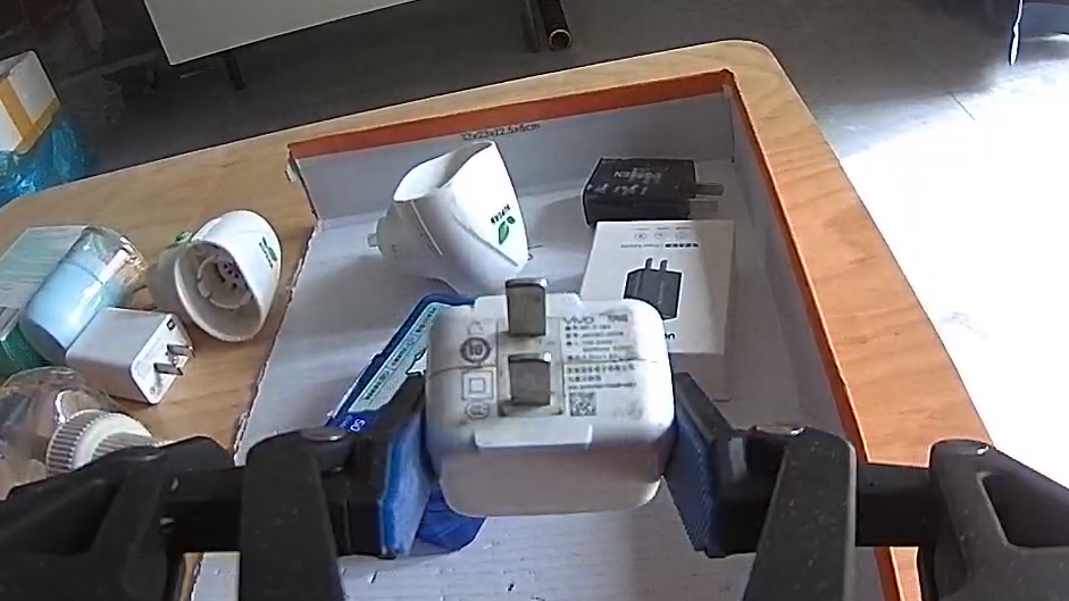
Looking at this photo, what's the depth of the white charger at (130, 351)? Roughly is fine. Write numbers in words.
Thirty-four centimetres
Quick one: is the white power-adapter box at (546, 402) under 8 centimetres wide?
Yes
Nearer to camera: the white power adapter box at (673, 265), or the white power-adapter box at (546, 402)?
The white power-adapter box
